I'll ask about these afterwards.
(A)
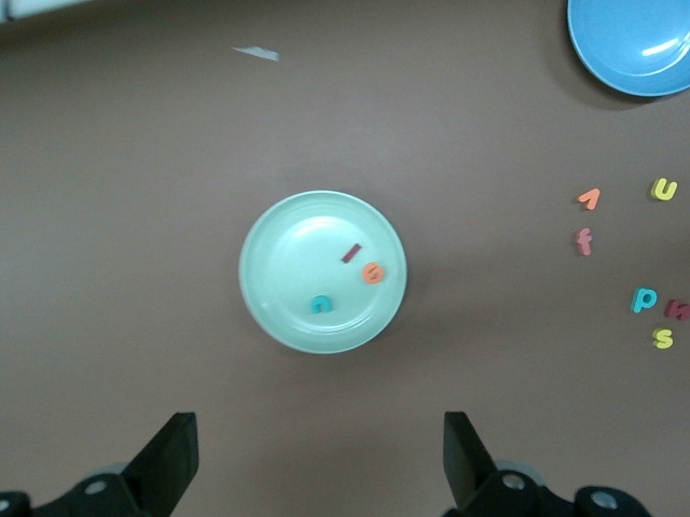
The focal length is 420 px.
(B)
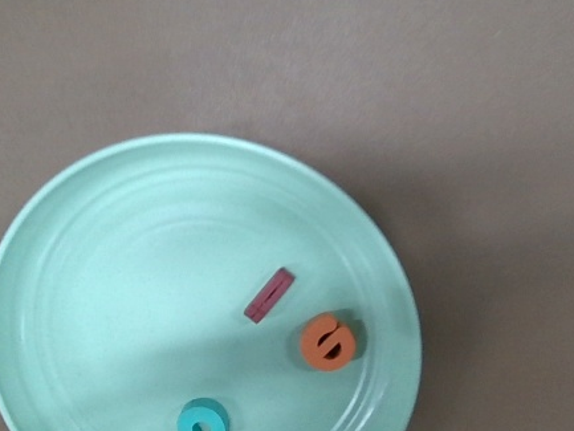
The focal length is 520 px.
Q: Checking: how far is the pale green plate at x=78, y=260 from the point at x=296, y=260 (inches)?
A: 4.0 inches
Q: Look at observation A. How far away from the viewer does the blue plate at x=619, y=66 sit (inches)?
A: 19.1 inches
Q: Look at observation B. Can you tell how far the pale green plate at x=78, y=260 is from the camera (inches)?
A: 9.2 inches
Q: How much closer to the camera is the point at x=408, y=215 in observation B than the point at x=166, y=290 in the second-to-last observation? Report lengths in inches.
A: 11.4 inches
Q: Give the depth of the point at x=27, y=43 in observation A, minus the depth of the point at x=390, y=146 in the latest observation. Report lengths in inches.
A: 10.3 inches
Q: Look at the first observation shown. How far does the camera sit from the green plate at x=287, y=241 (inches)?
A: 20.2 inches
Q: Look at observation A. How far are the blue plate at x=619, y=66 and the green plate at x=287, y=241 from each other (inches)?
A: 17.5 inches
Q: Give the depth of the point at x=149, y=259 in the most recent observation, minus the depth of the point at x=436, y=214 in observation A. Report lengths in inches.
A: -10.9 inches
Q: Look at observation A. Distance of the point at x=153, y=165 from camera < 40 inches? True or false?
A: True
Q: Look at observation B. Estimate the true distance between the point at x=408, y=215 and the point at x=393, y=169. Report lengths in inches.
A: 0.9 inches
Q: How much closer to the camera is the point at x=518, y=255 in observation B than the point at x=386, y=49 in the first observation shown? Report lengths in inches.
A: 9.8 inches
